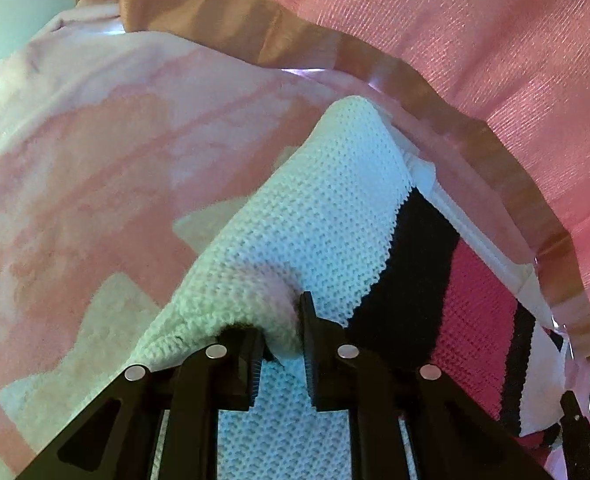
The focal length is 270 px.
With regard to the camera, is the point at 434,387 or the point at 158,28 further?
the point at 158,28

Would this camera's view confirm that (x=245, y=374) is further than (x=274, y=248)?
No

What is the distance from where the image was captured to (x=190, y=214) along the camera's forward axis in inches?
5.12

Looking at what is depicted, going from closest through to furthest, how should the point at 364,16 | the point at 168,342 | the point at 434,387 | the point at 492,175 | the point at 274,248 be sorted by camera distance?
1. the point at 434,387
2. the point at 168,342
3. the point at 274,248
4. the point at 364,16
5. the point at 492,175

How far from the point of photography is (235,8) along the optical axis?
6.49 inches

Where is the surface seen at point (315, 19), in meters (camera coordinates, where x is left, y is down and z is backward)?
(-0.019, -0.178, -0.164)

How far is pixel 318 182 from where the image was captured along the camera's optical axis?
13.7 cm

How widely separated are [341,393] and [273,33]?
251 millimetres

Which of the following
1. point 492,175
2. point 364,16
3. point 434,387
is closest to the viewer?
point 434,387

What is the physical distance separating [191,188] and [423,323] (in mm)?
154

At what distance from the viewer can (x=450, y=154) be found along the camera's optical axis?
0.241m

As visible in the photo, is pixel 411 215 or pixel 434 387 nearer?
pixel 434 387

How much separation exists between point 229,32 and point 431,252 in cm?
24.7

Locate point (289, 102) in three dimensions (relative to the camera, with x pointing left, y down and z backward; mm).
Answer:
(3, -113, -203)

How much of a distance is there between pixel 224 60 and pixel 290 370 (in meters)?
0.244

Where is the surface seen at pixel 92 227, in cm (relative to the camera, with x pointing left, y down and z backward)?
(9.8, -0.6, -10.4)

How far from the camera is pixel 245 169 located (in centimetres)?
15.7

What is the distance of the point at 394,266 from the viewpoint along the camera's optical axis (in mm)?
155

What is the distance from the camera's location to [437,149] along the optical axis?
9.49 inches

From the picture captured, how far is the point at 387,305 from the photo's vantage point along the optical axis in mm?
144

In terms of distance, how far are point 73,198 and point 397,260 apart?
0.188 metres

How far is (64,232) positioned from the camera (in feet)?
0.315

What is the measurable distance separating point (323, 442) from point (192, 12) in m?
0.327
